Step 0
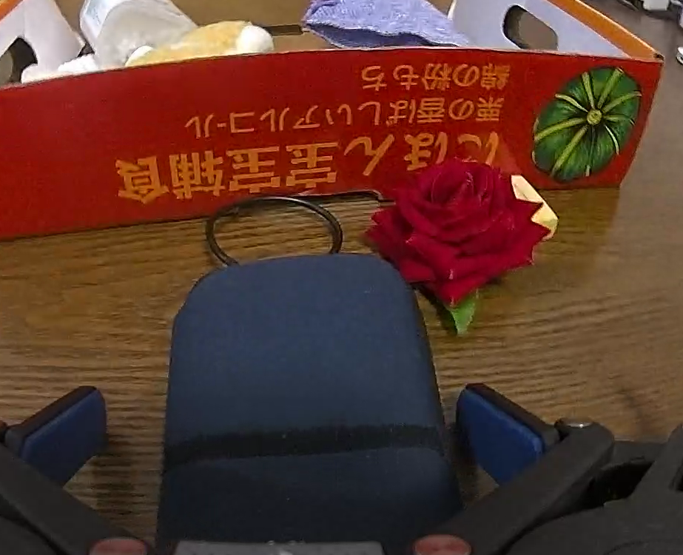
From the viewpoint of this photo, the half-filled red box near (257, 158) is 21 cm away.
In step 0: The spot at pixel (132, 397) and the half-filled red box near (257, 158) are 10 cm apart.
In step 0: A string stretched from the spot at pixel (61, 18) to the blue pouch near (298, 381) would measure 35 cm.
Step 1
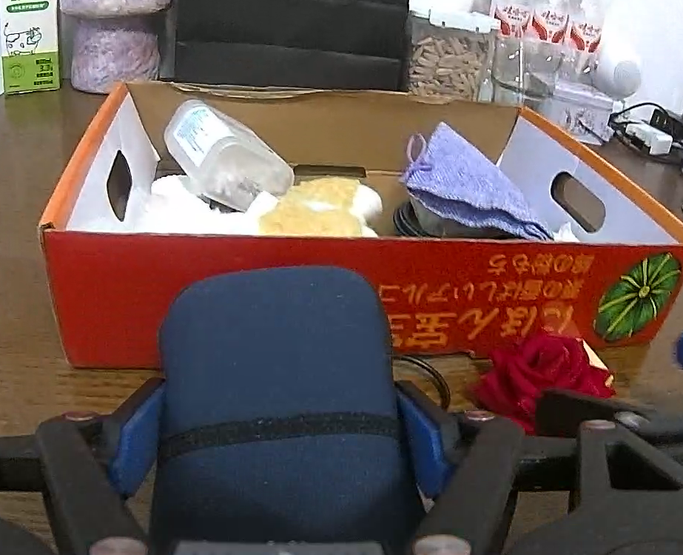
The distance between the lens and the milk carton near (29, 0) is 52 cm.
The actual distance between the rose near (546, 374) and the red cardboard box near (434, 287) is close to 6 cm.
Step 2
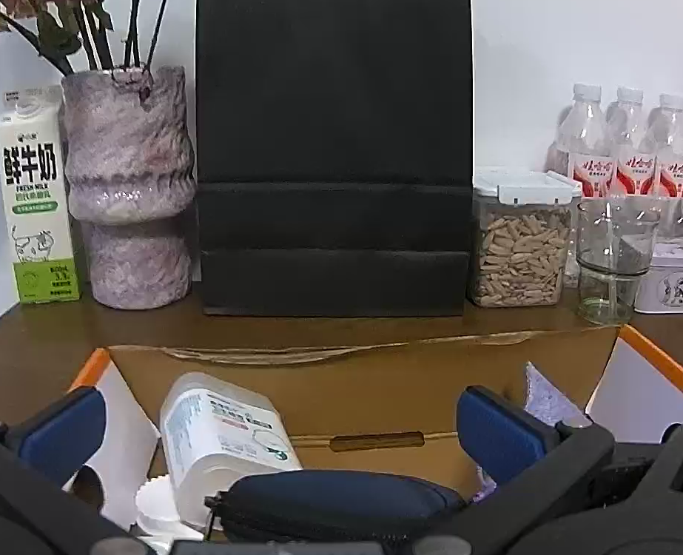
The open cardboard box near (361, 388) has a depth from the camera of 34 cm.
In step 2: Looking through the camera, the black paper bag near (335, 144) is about 50 cm away.
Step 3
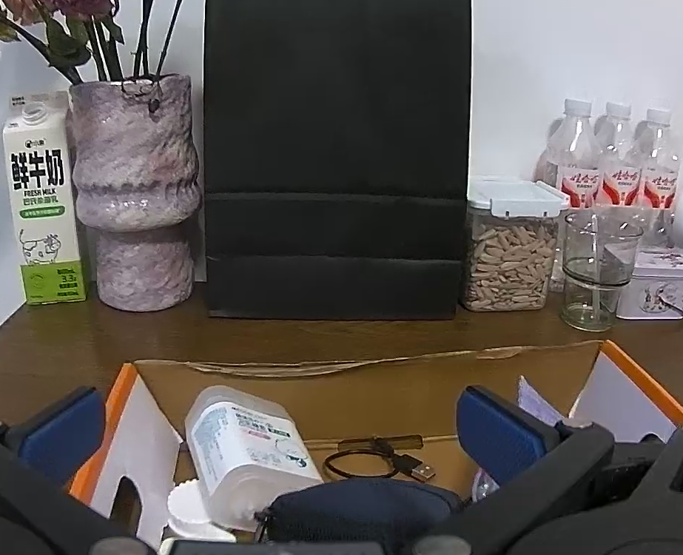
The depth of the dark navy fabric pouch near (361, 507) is 20 cm.
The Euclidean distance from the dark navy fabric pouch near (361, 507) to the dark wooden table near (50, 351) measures 41 cm.
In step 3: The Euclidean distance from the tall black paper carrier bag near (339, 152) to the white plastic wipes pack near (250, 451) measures 33 cm.
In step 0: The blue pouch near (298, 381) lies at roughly 14 cm from the camera.
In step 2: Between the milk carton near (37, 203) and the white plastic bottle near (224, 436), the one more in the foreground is the white plastic bottle.
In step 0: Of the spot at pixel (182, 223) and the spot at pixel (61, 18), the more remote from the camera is the spot at pixel (61, 18).
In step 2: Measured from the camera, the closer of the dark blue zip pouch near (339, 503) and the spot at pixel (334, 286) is the dark blue zip pouch near (339, 503).
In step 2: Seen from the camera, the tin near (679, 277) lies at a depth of 52 cm.
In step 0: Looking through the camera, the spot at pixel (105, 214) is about 21 cm away.
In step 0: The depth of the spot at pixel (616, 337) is 19 cm.
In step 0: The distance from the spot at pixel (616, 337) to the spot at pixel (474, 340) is 6 cm.
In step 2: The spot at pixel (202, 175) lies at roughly 51 cm from the camera.
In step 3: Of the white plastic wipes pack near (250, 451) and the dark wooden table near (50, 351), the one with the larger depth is the dark wooden table.
